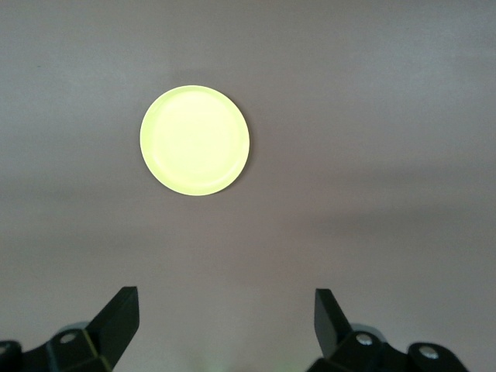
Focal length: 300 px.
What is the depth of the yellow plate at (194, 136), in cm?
50.6
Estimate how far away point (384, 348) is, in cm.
10.2
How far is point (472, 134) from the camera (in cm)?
50.7
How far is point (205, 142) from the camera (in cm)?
51.5
